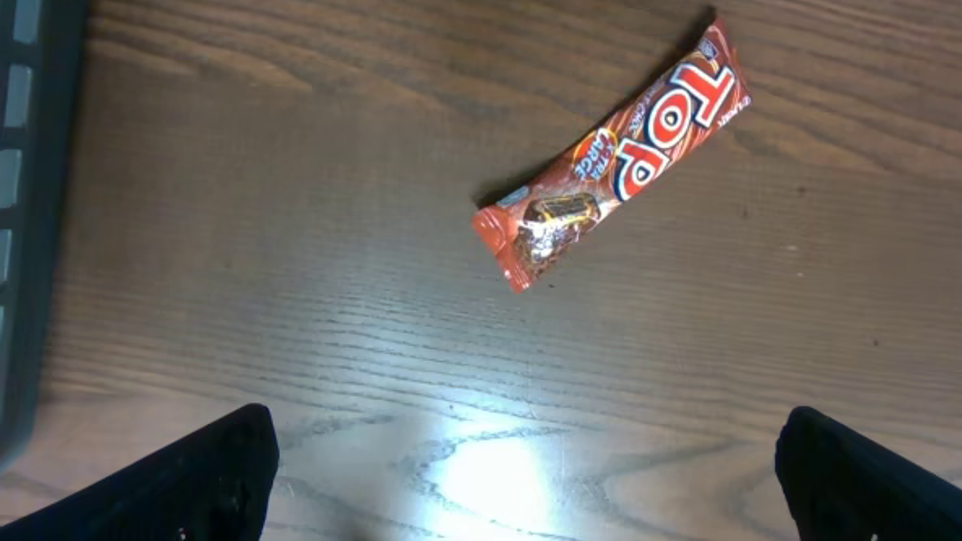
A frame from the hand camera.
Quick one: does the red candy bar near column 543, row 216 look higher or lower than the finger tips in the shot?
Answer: higher
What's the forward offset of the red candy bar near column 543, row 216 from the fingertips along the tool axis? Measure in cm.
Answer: 19.0
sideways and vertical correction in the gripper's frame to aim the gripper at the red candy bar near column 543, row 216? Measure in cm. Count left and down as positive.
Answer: (-1.0, 3.6)
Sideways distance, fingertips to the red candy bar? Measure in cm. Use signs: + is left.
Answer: -1.0
